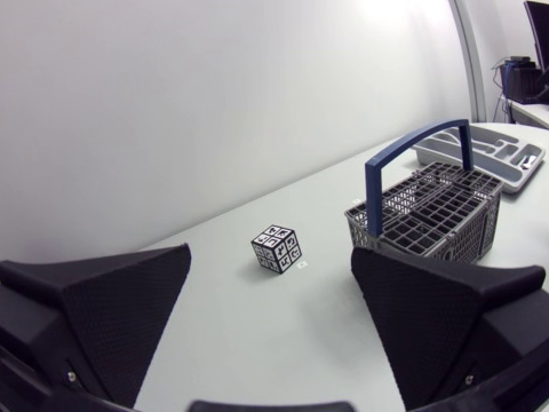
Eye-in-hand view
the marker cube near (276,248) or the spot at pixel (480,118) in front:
the marker cube near (276,248)
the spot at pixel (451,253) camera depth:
25.3 cm
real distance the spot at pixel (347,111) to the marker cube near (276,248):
61.1 cm
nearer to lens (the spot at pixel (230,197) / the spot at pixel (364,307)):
the spot at pixel (364,307)
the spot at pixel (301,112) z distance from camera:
78.0 cm
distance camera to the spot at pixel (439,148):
63.3 cm
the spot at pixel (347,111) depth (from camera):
83.4 cm
